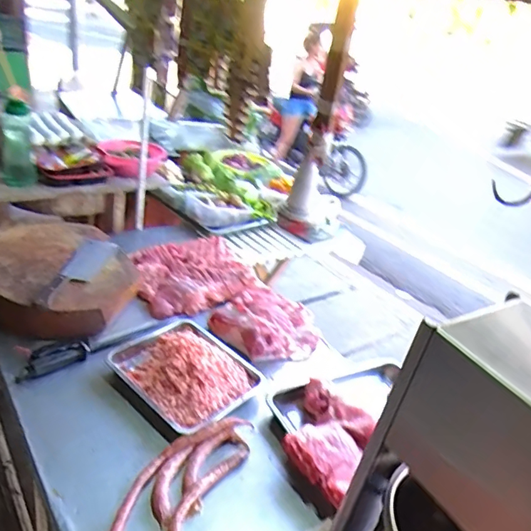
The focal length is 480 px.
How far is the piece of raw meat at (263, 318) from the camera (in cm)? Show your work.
Edges: (207, 324), (313, 324)
True size ≈ 28.5 cm
Size in pixels = 313 − 207 = 106 px
Depth = focal length × true size ÷ size in pixels = 480 × 28.5 ÷ 106 = 129.1 cm
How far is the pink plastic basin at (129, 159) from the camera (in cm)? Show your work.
Edges: (97, 150), (167, 155)
True size ≈ 25.0 cm
Size in pixels = √((167 − 97)² + (155 − 150)²) = 70 px
Depth = focal length × true size ÷ size in pixels = 480 × 25.0 ÷ 70 = 171.4 cm
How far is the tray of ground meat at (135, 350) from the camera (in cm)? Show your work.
Edges: (106, 361), (264, 389)
True size ≈ 36.1 cm
Size in pixels = √((264 − 106)² + (389 − 361)²) = 160 px
Depth = focal length × true size ÷ size in pixels = 480 × 36.1 ÷ 160 = 108.3 cm
